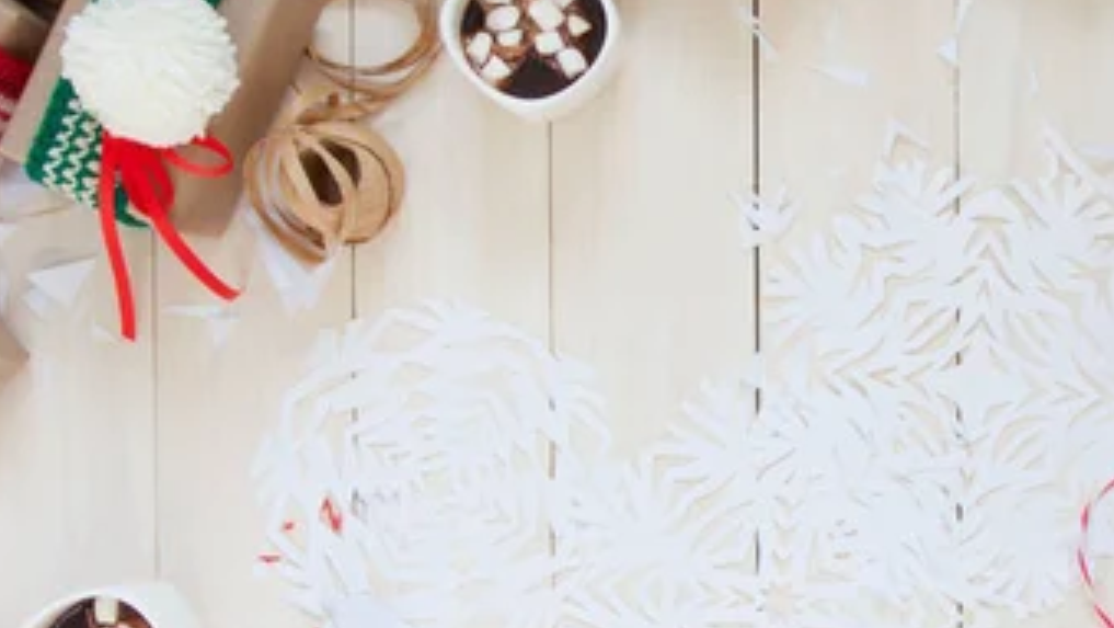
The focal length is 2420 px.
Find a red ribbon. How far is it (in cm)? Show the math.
Location: (156, 208)
Opposite edges: (133, 340), (159, 149)
Span in pixels = √((159 − 133)² + (340 − 149)²) = 193 px
Real span ≈ 8.9 cm
Depth = focal length × real span / span in pixels = 2420 × 8.9 / 193 = 111.6 cm
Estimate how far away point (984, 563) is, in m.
1.183
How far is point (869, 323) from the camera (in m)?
1.185
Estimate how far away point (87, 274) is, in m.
1.198
